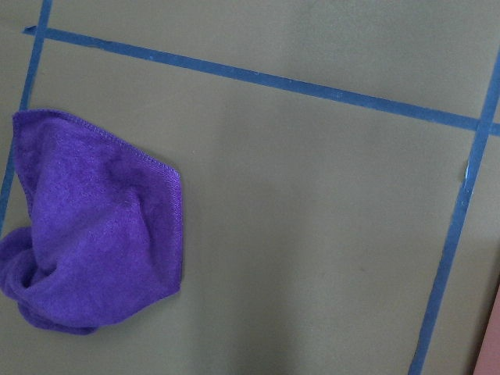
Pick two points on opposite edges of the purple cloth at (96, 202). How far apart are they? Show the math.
Real size ≈ 19.0 cm
Edge pixels: (82, 333), (104, 131)
Size in pixels = √((104 − 82)² + (333 − 131)²) = 203 px
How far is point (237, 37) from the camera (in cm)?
31.7
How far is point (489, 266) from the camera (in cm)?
29.5
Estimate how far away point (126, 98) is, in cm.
33.3
